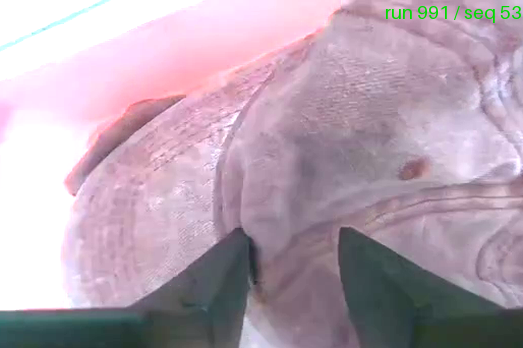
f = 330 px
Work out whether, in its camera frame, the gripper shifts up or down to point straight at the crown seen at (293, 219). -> up
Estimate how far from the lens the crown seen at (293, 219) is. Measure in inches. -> 3.8
